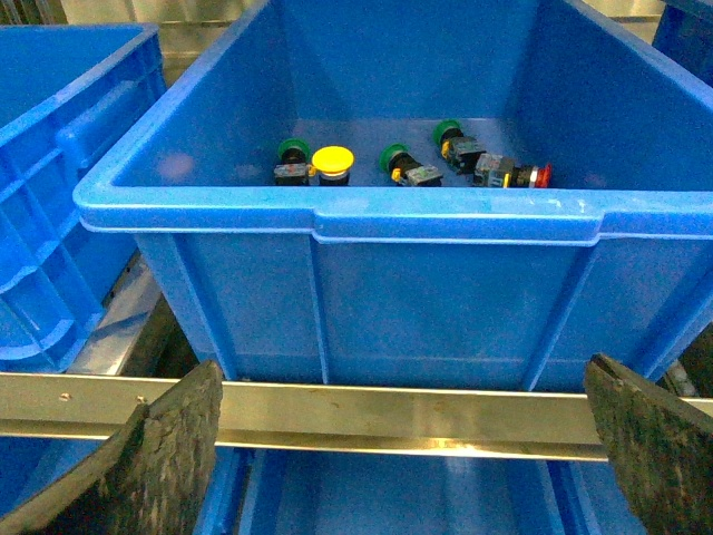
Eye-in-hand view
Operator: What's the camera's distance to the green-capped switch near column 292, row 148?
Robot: approx. 20.1 inches
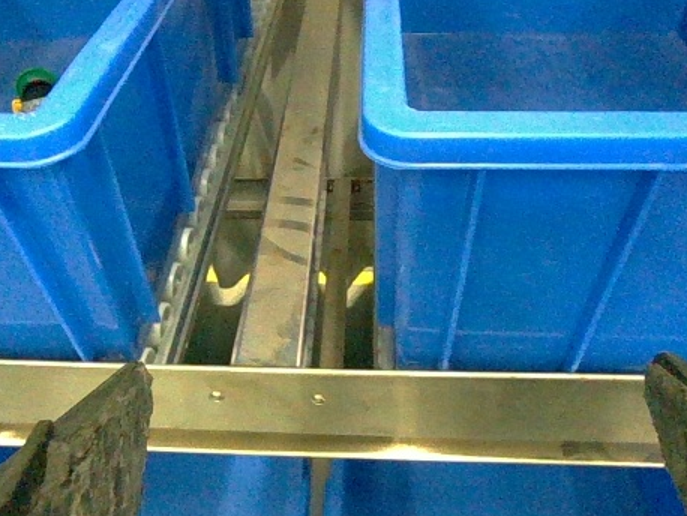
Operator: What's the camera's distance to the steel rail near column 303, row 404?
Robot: approx. 12.2 inches
